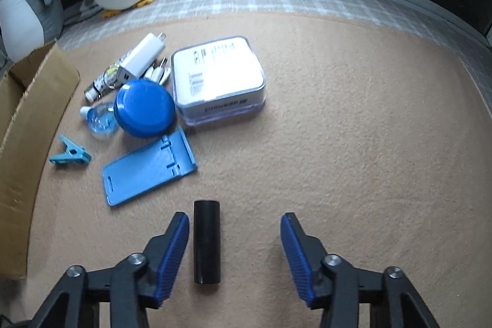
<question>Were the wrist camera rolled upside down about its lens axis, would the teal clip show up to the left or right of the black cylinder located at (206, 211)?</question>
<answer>right</answer>
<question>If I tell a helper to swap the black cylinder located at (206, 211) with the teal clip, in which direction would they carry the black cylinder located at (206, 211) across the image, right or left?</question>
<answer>left</answer>
